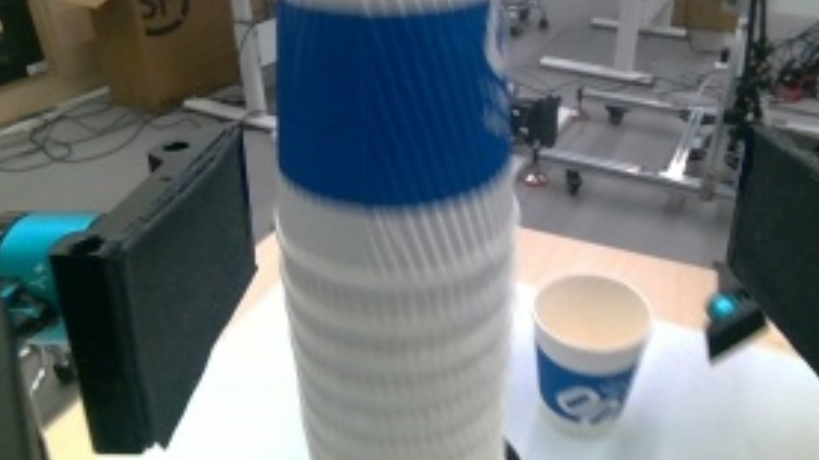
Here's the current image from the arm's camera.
**Question:** Compared to 1 inch, is the cup @ <591, 313> wider?
**Answer:** yep

**Question:** Before I go further, how long is the cup @ <591, 313> (inches)?
**Answer:** about 4.2 inches

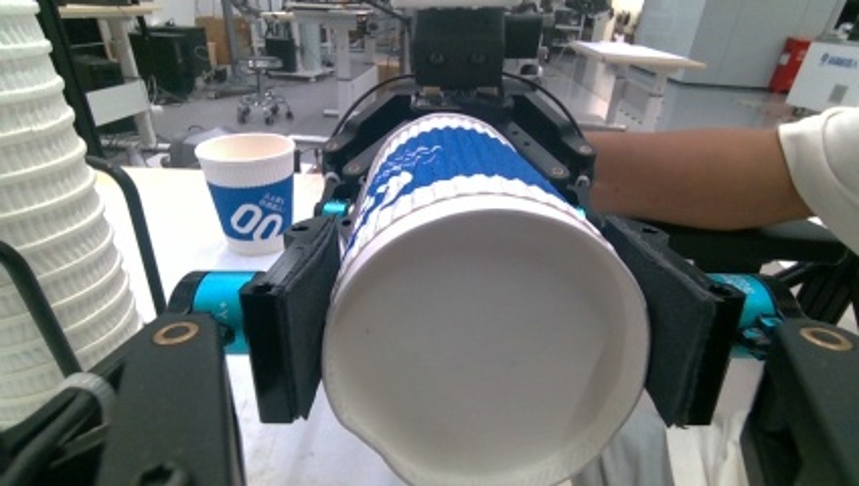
**Question:** Compared to 1 inch, is the blue-and-white paper cup @ <252, 160> wider?
**Answer:** yep

**Question:** Before I go further, how long is the blue-and-white paper cup @ <252, 160> (inches)?
**Answer:** about 4.3 inches

